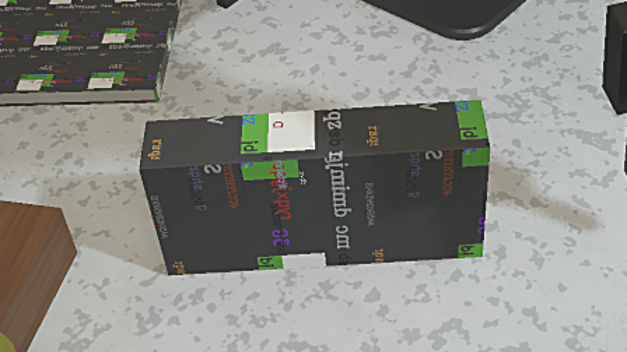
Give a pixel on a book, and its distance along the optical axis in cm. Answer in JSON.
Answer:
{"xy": [74, 13], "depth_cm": 77.4}

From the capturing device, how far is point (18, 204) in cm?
59.3

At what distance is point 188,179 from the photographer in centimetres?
54.1

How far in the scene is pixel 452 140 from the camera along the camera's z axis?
532 millimetres

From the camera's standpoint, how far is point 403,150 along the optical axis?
1.738 feet

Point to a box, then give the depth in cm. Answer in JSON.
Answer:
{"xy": [318, 187], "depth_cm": 54.7}
